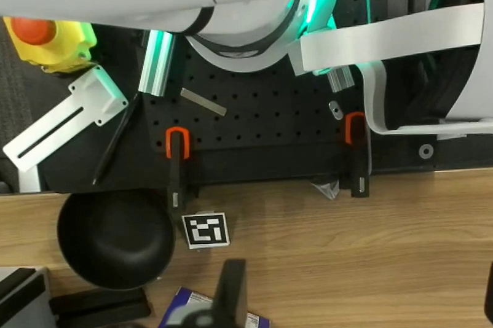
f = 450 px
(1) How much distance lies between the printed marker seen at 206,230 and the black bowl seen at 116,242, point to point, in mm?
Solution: 150 millimeters or so.
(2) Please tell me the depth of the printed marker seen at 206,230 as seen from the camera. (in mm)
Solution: Looks like 718 millimeters.
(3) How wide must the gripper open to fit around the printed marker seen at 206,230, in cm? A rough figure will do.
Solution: About 7 centimeters, judging by the image.
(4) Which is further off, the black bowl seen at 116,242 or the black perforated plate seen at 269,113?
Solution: The black bowl sits farther back.
